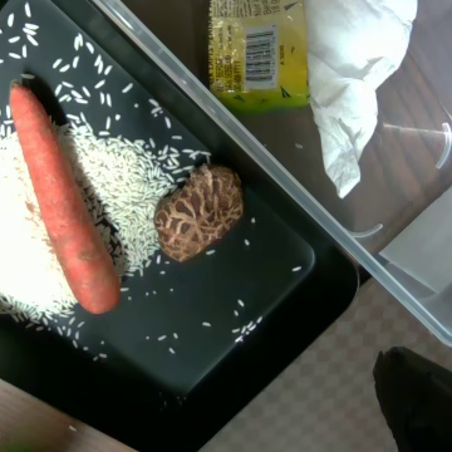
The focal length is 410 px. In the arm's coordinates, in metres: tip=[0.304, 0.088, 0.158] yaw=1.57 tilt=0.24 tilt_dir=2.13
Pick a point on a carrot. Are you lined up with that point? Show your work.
Carrot: pixel (88, 268)
Spot straight below the gripper: (128, 194)
Gap right in the image ≈ -0.025 m
Gap up in the image ≈ -0.035 m
Image right, in the arm's axes = (cos(yaw), sin(yaw)) = (cos(1.57), sin(1.57)) = (0.001, 1.000)
Image up, in the arm's axes = (-sin(yaw), cos(yaw)) = (-1.000, 0.001)
Move = gap right * image right + gap up * image up = -0.025 * (0.001, 1.000) + (-0.035) * (-1.000, 0.001) = (0.035, -0.025) m
Goal = tip + move = (0.304, 0.088) + (0.035, -0.025) = (0.339, 0.063) m
Length of the move = sqrt(0.035^2 + (-0.025)^2) = 0.043 m
Lined up (within 0.02 m)? 0.043 >= 0.02, so no
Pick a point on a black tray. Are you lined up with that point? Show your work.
Black tray: pixel (158, 397)
Spot straight below the gripper: (128, 194)
Gap right in the image ≈ 0.018 m
Gap up in the image ≈ -0.161 m
Image right, in the arm's axes = (cos(yaw), sin(yaw)) = (cos(1.57), sin(1.57)) = (0.001, 1.000)
Image up, in the arm's axes = (-sin(yaw), cos(yaw)) = (-1.000, 0.001)
Move = gap right * image right + gap up * image up = 0.018 * (0.001, 1.000) + (-0.161) * (-1.000, 0.001) = (0.161, 0.018) m
Goal = tip + move = (0.304, 0.088) + (0.161, 0.018) = (0.465, 0.106) m
Length of the move = sqrt(0.161^2 + 0.018^2) = 0.162 m
Lined up (within 0.02 m)? 0.162 >= 0.02, so no
